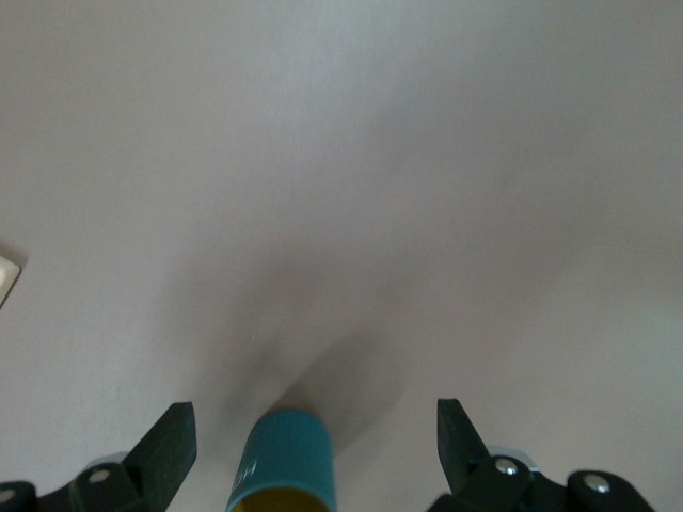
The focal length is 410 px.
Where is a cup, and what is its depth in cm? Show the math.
Location: (284, 466)
Edges: (240, 460), (331, 460)
Size in pixels = 331 - 240 = 91 px
Real size ≈ 6.7 cm
Distance from the camera = focal length × real size / size in pixels = 410 × 6.7 / 91 = 30.2 cm
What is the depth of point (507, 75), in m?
0.326
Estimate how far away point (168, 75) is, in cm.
30.9
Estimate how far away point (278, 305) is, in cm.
34.5
